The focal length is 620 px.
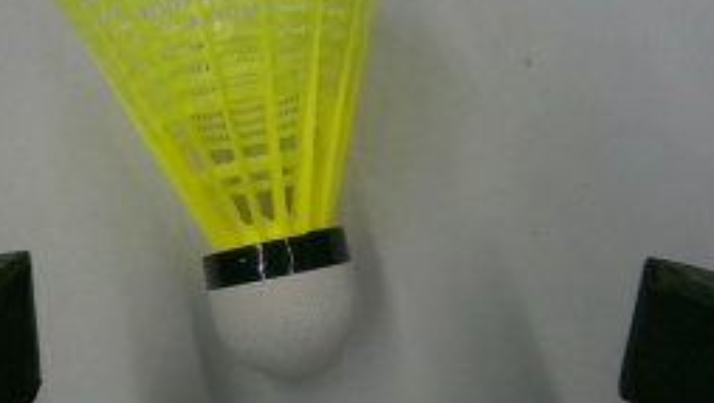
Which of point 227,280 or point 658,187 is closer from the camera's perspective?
point 227,280

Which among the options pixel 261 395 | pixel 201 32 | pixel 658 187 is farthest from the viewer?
pixel 658 187

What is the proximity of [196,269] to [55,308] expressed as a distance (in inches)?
1.21

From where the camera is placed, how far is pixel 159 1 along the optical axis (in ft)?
0.303

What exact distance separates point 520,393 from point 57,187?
10.5 cm

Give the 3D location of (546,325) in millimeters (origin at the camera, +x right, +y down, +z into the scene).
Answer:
(36, 24, 125)

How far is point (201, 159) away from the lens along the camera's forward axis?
10.1cm

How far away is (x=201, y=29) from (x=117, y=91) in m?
0.020

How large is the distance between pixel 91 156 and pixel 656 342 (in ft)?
0.371

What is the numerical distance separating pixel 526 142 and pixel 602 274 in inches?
1.25

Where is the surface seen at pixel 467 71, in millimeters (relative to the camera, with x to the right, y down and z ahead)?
(24, -29, 145)

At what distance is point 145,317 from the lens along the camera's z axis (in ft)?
0.395

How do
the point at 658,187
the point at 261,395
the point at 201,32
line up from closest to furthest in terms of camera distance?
the point at 201,32, the point at 261,395, the point at 658,187

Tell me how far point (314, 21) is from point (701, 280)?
0.207 feet

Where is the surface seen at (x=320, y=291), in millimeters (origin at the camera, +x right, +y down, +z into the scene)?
(-6, 15, 101)

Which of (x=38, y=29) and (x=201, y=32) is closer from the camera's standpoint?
(x=201, y=32)

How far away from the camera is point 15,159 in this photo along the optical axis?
131 mm

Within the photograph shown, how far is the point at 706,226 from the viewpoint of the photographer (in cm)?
13.5

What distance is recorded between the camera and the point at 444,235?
0.429ft

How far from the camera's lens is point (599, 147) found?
140mm

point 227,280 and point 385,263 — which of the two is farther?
point 385,263

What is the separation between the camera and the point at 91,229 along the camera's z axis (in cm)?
12.7

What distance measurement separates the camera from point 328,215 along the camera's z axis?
0.346 ft
